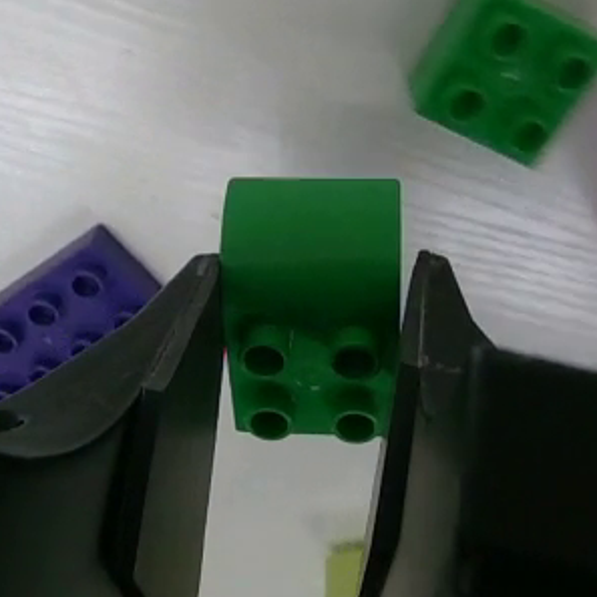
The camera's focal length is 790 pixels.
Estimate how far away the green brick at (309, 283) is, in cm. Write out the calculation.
True size: about 4.7 cm
Endpoints: (308, 434), (311, 179)
Size in pixels = sqrt((311 - 308)^2 + (434 - 179)^2) = 255 px
Distance from the camera = focal length * true size / size in pixels = 790 * 4.7 / 255 = 14.6 cm
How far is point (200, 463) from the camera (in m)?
0.116
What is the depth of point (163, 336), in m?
0.105
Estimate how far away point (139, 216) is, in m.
0.206
